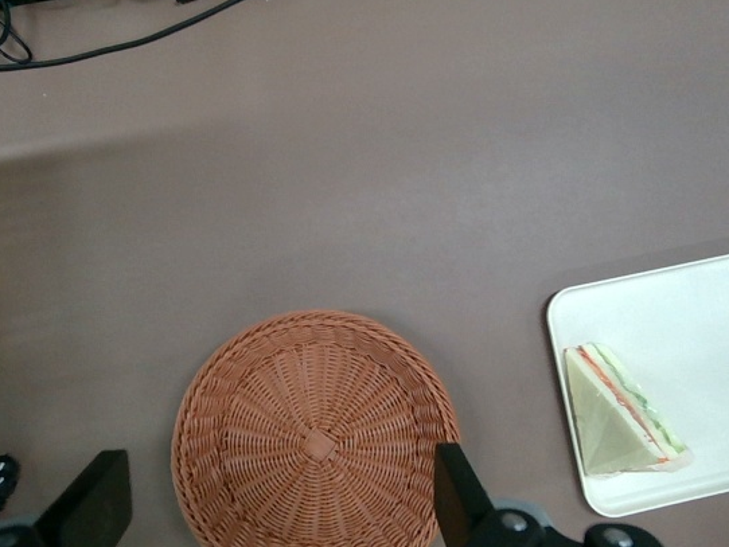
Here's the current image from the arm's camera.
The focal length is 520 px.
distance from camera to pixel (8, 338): 57.2 centimetres
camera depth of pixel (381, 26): 62.0 centimetres
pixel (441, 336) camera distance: 60.0 centimetres
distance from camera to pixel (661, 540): 60.3 centimetres
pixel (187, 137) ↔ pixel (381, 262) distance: 26.6 centimetres
